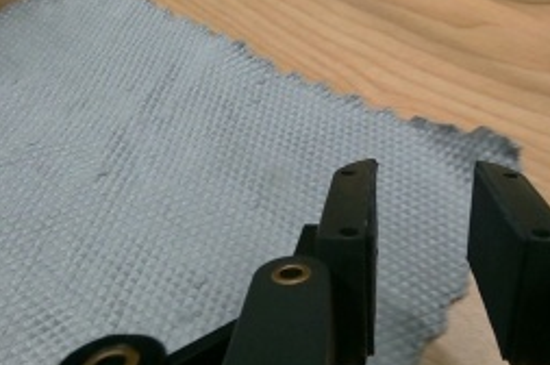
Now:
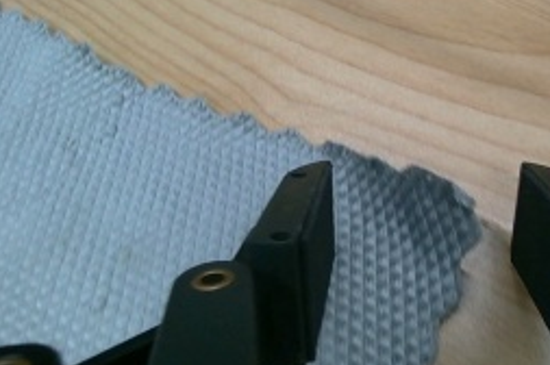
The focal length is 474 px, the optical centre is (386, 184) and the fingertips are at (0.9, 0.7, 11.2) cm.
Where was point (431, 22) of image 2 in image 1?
[483, 47]
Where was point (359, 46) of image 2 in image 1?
[430, 59]
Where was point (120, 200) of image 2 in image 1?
[265, 143]
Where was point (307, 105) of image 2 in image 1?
[392, 94]
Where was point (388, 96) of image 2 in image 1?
[450, 92]
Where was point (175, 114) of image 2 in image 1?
[303, 92]
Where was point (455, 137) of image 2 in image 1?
[499, 121]
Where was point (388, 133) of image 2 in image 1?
[453, 115]
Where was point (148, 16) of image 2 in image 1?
[276, 28]
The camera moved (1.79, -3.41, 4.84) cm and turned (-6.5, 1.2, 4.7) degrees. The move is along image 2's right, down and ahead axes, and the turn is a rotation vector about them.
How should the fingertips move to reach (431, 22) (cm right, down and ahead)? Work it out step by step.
Match in image 1: (483, 47)
Lens distortion: small
With the camera's turn undone = (483, 47) rotated by (6.5, -1.2, -4.7) degrees = (462, -20)
Shift in y = -20 − 22 = -42 px
Pixels from centre = -20 − 184 = -204 px
Depth = (focal length × move down − pixels from centre × move ahead) / shift = (474 × (-3.41) − (-204) × 4.84) / (-42) = (-1616.34 − (-987.36)) / (-42) = -628.98 / (-42) = 15.0 cm
Right of the camera = (x − centre x) × depth / focal length = (431 − 386) × 15.0 / 474 = 1.4 cm
Down from the camera = (y − centre y) × depth / focal length = (22 − 184) × 15.0 / 474 = -5.1 cm
From the fingertips = (right, down, depth) − fingertips = (1.4, -5.1, 15.0) − (0.9, 0.7, 11.2) = (0.5, -5.8, 3.8) cm
If I closed now, would that point be between the fingertips? no
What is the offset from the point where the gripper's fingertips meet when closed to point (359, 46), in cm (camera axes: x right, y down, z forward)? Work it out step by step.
Match in image 1: (430, 59)
Lens distortion: small
With the camera's turn undone = (430, 59) rotated by (6.5, -1.2, -4.7) degrees = (408, -3)
Shift in x = 408 − 359 = 49 px
Pixels from centre = 408 − 386 = 22 px
Depth = (focal length × move right − pixels from centre × move ahead) / shift = (474 × 1.79 − 22 × 4.84) / 49 = (848.46 − 106.48) / 49 = 741.98 / 49 = 15.1 cm
Right of the camera = (x − centre x) × depth / focal length = (359 − 386) × 15.1 / 474 = -0.9 cm
Down from the camera = (y − centre y) × depth / focal length = (46 − 184) × 15.1 / 474 = -4.4 cm
From the fingertips = (right, down, depth) − fingertips = (-0.9, -4.4, 15.1) − (0.9, 0.7, 11.2) = (-1.8, -5.1, 3.9) cm
If I closed now, would that point be between the fingertips? no
